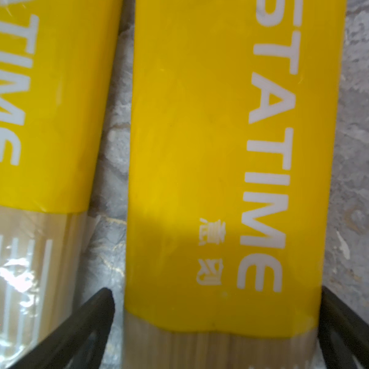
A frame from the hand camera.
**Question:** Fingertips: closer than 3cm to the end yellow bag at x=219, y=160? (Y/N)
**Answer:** N

